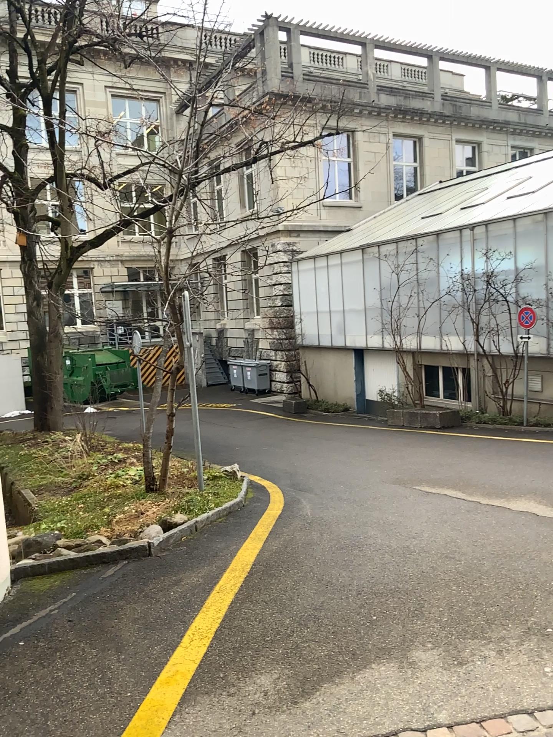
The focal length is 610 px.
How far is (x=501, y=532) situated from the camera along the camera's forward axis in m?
4.70

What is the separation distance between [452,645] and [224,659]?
1096mm

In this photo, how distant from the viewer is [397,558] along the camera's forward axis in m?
4.23

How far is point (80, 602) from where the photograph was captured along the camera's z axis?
3.64m

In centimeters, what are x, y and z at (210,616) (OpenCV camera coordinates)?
(-35, 140, 335)

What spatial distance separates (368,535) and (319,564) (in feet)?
2.35

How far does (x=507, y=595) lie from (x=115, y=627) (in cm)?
221

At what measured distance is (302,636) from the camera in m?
3.12

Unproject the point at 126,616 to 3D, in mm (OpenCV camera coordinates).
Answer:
(-829, 1428, 3422)

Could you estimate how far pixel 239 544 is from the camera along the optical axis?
4621mm

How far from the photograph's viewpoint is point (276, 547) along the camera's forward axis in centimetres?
465

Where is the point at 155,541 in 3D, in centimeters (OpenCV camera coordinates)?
(-92, 138, 469)

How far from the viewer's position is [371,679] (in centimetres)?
268

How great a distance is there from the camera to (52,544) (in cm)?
452

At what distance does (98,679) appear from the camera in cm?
278
